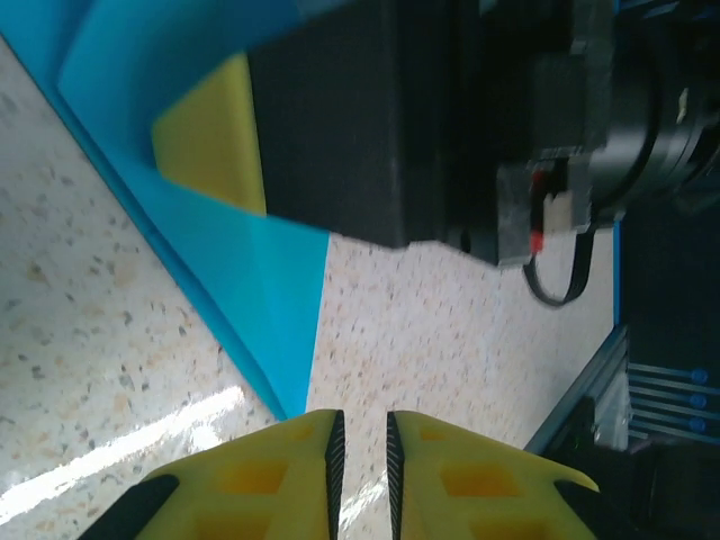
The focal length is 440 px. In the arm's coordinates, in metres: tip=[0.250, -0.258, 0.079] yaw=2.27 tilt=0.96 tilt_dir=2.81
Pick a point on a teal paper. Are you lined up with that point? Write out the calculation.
Teal paper: at (110, 61)
Going straight down, the gripper lands at: (193, 370)
Offset right in the image ≈ -0.024 m
Offset up in the image ≈ 0.089 m
Image right, in the arm's axes = (cos(yaw), sin(yaw)) = (cos(2.27), sin(2.27)) = (-0.644, 0.765)
Image up, in the arm's axes = (-sin(yaw), cos(yaw)) = (-0.765, -0.644)
Move = offset right * image right + offset up * image up = -0.024 * (-0.644, 0.765) + 0.089 * (-0.765, -0.644) = (-0.053, -0.076) m
Target = tip + move = (0.250, -0.258) + (-0.053, -0.076) = (0.197, -0.334) m
Length of the move = sqrt((-0.053)^2 + (-0.076)^2) = 0.093 m
Lined up (within 0.02 m)? 0.093 >= 0.02, so no
